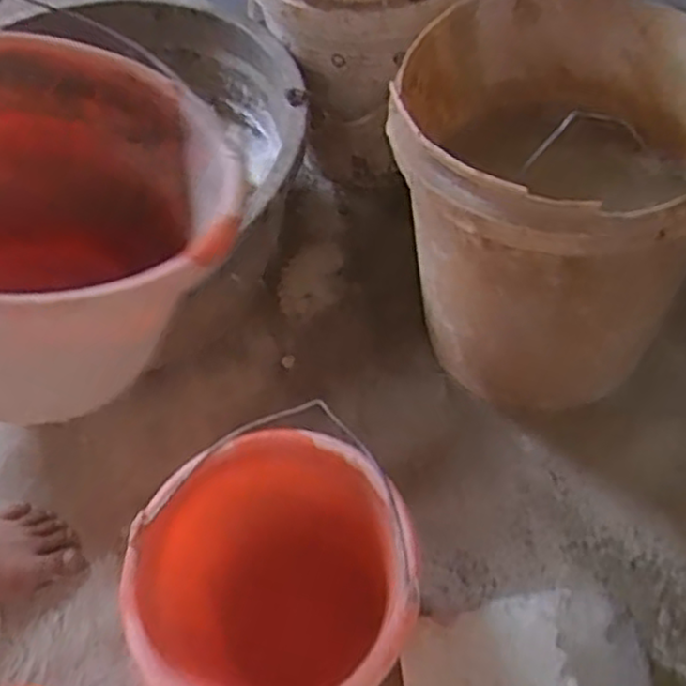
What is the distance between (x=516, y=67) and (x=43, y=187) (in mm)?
434

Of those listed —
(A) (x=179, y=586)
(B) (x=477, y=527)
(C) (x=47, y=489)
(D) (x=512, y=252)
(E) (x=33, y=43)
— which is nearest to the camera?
(E) (x=33, y=43)

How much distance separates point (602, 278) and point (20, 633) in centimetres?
63.6

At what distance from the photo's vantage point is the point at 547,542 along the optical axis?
27.71 inches

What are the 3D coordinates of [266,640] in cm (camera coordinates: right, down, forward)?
(-6.8, 26.2, 65.3)

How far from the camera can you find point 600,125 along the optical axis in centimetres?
62.2

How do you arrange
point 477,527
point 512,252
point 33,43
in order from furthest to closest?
1. point 477,527
2. point 512,252
3. point 33,43

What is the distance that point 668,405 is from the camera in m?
0.728

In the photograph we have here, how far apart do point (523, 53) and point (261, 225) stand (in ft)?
0.990

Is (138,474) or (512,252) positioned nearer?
(512,252)

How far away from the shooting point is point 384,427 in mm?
795

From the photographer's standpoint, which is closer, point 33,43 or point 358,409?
point 33,43

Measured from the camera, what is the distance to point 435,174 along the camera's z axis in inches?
21.27

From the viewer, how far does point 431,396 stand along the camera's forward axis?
795mm

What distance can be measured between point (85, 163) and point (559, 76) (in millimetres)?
435

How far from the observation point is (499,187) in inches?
19.91

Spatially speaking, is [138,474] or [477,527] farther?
[138,474]

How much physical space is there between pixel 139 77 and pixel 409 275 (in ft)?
1.517

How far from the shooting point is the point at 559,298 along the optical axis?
1.924ft

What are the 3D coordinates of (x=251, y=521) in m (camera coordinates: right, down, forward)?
(-0.081, 0.160, 0.661)

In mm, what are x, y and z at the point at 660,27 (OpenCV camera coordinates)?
(271, -269, 601)

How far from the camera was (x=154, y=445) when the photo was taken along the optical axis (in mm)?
832

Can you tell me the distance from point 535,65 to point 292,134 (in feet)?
0.824
